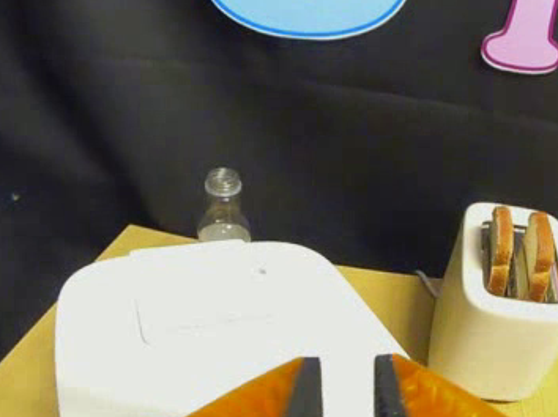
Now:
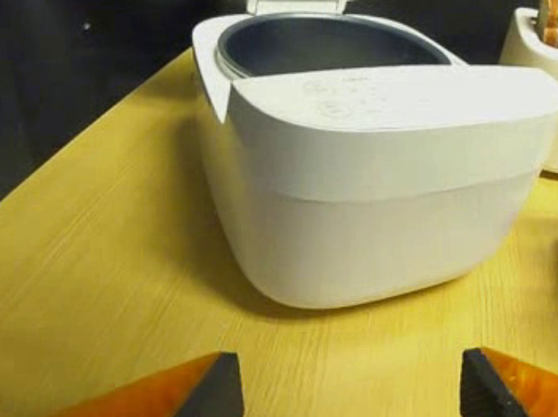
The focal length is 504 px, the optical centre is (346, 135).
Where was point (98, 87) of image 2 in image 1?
[41, 264]
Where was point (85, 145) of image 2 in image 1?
[2, 383]
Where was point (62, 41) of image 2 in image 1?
out of view
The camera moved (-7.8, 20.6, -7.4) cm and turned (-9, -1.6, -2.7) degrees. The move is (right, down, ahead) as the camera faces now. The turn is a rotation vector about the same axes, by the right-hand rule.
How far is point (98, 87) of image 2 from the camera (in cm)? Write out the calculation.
Same point in image 1: (41, 264)
Lens distortion: too large to triangulate
Depth by eye ≈ 87.6 cm
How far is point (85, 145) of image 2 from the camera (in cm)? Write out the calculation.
Same point in image 1: (2, 383)
Lens distortion: too large to triangulate
Depth by eye ≈ 50.8 cm
